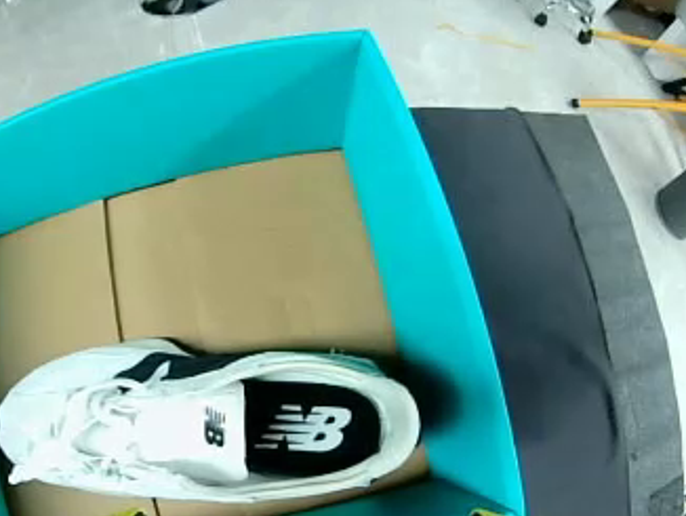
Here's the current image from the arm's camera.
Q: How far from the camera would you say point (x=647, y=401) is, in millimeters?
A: Approximately 355 mm
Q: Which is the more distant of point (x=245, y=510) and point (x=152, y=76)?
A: Point (x=245, y=510)
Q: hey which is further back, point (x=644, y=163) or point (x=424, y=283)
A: Point (x=644, y=163)
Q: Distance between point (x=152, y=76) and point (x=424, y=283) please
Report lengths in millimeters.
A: Approximately 208 mm
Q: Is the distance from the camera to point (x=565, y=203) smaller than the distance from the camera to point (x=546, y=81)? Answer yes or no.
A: Yes
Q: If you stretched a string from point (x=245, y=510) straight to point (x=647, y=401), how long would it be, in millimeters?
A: Approximately 395 mm
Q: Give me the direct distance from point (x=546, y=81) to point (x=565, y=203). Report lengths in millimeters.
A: Approximately 1455 mm
